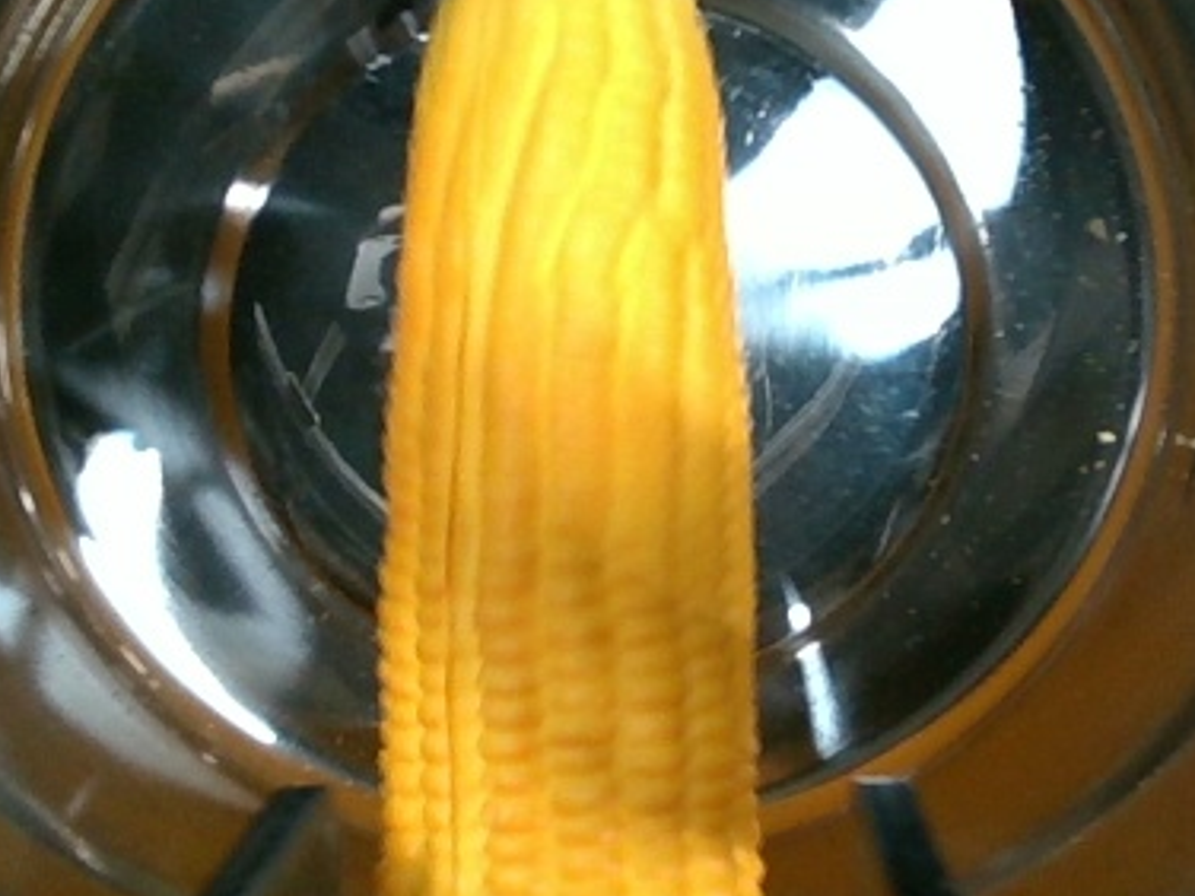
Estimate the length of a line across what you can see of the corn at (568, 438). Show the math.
Real span ~ 5.1 cm
Edge pixels: (389, 438), (748, 438)
Apparent span = 748 - 389 = 359 px
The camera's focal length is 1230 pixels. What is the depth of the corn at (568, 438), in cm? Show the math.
Distance from the camera = focal length * real span / apparent span = 1230 * 5.1 / 359 = 17.5 cm
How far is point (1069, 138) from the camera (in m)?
0.218
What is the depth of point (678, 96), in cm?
17.2
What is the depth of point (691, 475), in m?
0.169
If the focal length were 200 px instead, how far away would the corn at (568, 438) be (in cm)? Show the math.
Distance from the camera = focal length * real span / apparent span = 200 * 5.1 / 359 = 2.8 cm
